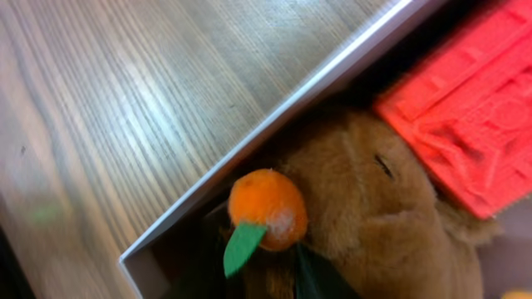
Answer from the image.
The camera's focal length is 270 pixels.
Report the horizontal and vertical correction that brings the gripper in line with the orange ball @ <267, 203>.
Right: 0.1 in, up: 1.1 in.
What's the left-right and up-down distance between where the gripper is pointing and the green leaf @ <244, 241>?
Left: 0.2 in, up: 0.8 in.
In the robot's wrist image, does the tool tip move up or down to aim at the brown plush toy?
Up.
can u tell if the brown plush toy is left or right of gripper
Right.
